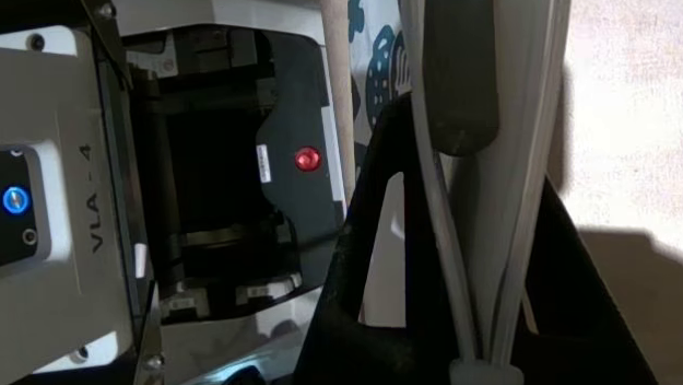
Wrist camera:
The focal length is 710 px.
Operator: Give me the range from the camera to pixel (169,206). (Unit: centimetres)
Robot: Approx. 52.8 cm.
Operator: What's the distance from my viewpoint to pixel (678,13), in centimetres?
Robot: Approx. 21.2 cm.
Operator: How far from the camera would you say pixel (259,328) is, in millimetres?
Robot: Approx. 792 mm.
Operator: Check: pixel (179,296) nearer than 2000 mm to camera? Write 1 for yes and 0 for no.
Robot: 1
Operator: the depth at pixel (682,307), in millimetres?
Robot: Approx. 220 mm.
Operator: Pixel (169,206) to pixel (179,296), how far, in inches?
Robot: Approx. 14.4 in.
